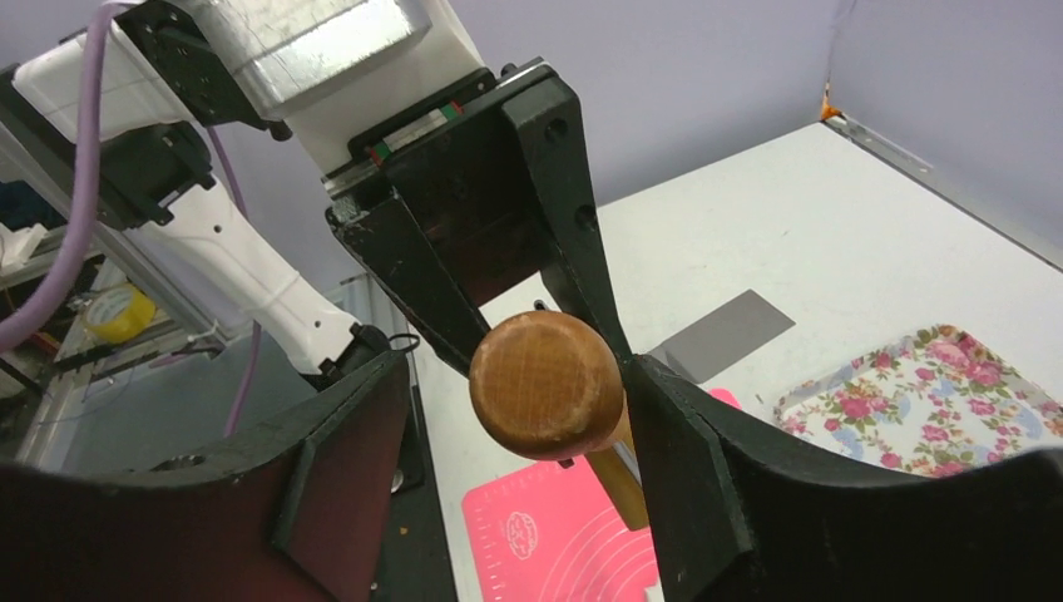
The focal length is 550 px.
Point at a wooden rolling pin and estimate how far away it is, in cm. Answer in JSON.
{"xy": [548, 395], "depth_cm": 10.0}
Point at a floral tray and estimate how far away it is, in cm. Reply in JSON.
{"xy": [928, 410], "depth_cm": 50.1}
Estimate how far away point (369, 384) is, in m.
0.116
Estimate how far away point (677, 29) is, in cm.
73.6
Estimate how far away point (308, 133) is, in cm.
15.2
